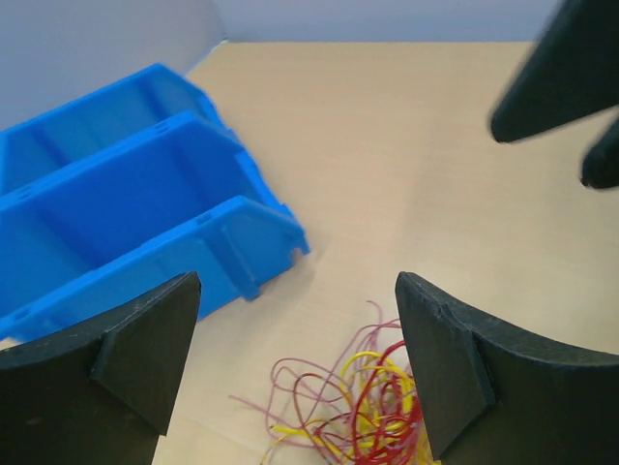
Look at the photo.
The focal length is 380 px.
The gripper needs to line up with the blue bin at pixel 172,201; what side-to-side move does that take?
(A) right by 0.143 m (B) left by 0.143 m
B
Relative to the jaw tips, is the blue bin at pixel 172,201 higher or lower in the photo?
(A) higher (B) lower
A
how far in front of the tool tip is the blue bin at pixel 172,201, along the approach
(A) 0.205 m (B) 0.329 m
A
